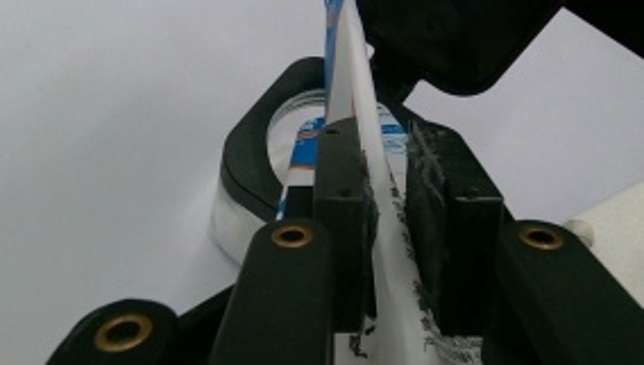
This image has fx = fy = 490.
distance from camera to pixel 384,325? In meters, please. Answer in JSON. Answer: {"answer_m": 0.088}
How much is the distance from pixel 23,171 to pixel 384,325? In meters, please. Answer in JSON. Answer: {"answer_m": 0.215}
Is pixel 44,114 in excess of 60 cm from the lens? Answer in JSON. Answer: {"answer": false}
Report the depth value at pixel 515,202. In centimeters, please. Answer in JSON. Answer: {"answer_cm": 30.1}
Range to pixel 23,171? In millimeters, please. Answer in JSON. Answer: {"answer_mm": 237}
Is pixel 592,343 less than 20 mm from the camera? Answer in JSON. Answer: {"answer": false}
